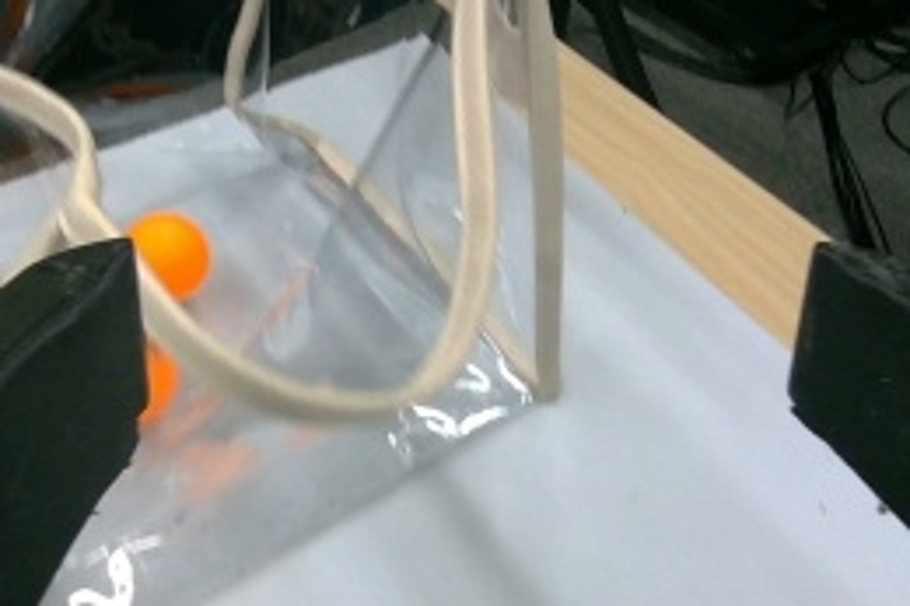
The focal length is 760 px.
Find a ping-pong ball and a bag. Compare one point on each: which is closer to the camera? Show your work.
Ping-pong ball: pixel (173, 243), depth ≈ 35.7 cm
Bag: pixel (36, 36), depth ≈ 31.5 cm
Compare the depths: 31.5 < 35.7
Answer: bag
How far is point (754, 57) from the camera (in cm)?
153.3
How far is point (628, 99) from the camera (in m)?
0.513
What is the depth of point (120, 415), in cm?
8.4
